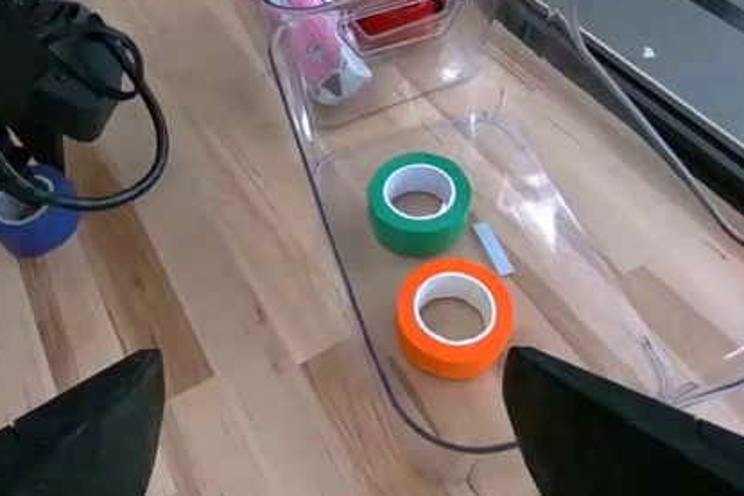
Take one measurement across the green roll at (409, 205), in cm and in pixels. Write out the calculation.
Real size ≈ 5.8 cm
Opposite edges: (368, 205), (468, 205)
Apparent size = 468 - 368 = 100 px
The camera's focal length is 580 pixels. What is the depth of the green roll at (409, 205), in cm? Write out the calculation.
Depth = focal length * real size / apparent size = 580 * 5.8 / 100 = 33.6 cm
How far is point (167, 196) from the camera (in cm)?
40.9
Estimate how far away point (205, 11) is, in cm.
51.5
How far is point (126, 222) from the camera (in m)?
0.401
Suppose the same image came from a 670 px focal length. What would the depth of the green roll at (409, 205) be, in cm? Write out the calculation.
Depth = focal length * real size / apparent size = 670 * 5.8 / 100 = 38.9 cm
